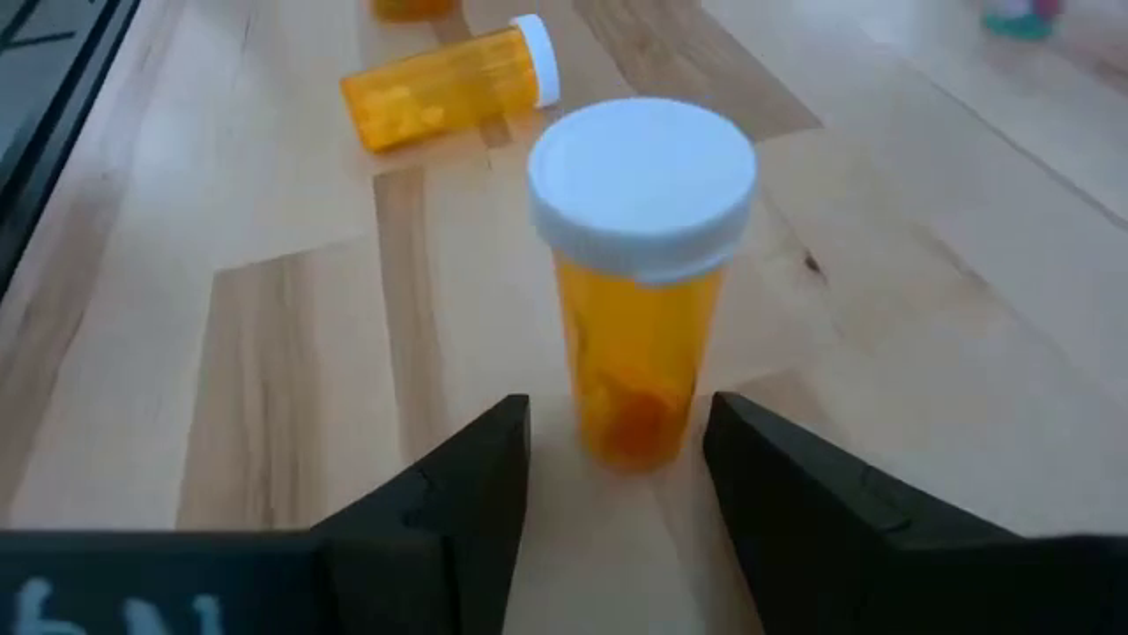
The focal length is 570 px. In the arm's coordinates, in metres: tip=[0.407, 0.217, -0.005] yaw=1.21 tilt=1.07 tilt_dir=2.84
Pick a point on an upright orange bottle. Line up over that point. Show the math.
Upright orange bottle: at (638, 284)
Going straight down, the gripper lands at: (626, 417)
Offset right in the picture ≈ 0.002 m
Offset up in the picture ≈ -0.015 m (as if seen from straight overhead; perspective puts the point's pixel above the landing spot)
Picture right, in the arm's axes = (cos(yaw), sin(yaw)) = (cos(1.21), sin(1.21)) = (0.353, 0.936)
Picture up, in the arm's axes = (-sin(yaw), cos(yaw)) = (-0.936, 0.353)
Move = offset right × picture right + offset up × picture up = 0.002 × (0.353, 0.936) + (-0.015) × (-0.936, 0.353) = (0.015, -0.003) m
Goal = tip + move = (0.407, 0.217) + (0.015, -0.003) = (0.422, 0.214) m
Length of the move = √(0.015² + (-0.003)²) = 0.015 m
Lined up before moving (within 0.02 m)? 0.015 < 0.02, so yes
